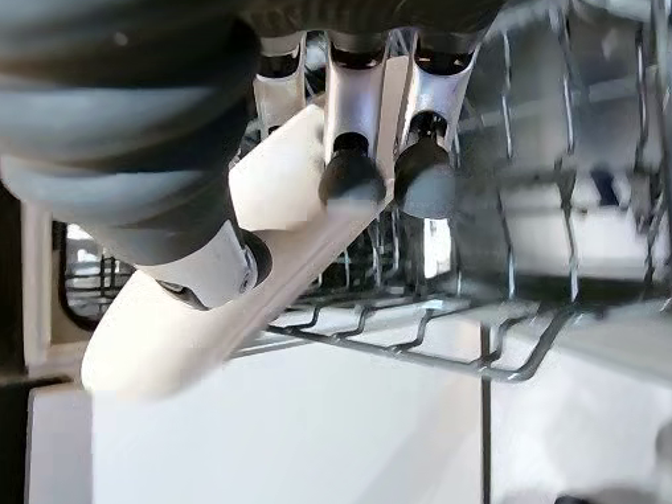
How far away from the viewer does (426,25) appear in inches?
3.56

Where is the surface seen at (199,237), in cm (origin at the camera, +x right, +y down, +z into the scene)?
(-2.7, -0.3, 7.9)

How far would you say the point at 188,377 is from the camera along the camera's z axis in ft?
0.555

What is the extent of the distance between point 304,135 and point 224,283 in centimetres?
7.9

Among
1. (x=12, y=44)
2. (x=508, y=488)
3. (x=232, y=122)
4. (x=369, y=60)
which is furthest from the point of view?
(x=508, y=488)

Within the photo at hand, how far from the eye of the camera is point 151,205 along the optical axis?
6.2cm

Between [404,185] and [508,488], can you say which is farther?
[508,488]

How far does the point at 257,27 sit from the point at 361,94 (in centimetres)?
6.3

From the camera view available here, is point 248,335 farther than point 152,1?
Yes

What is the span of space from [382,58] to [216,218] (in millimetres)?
80

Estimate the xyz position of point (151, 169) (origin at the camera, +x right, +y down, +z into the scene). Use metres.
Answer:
(-0.027, -0.012, 0.058)

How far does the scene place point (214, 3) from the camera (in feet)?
0.165

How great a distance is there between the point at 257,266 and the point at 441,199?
0.067m

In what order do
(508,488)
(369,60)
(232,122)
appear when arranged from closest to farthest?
(232,122) → (369,60) → (508,488)

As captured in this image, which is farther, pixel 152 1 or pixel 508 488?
pixel 508 488

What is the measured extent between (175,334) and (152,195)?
10.7 centimetres

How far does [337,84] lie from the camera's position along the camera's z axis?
0.428 ft

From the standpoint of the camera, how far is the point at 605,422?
845 millimetres

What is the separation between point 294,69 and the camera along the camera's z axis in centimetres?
14.8

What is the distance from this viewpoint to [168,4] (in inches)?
1.78

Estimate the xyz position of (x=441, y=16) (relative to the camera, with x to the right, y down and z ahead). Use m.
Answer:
(0.020, -0.046, 0.086)

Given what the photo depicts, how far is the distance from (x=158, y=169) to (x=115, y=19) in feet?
0.069

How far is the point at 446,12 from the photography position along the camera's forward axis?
0.277 feet
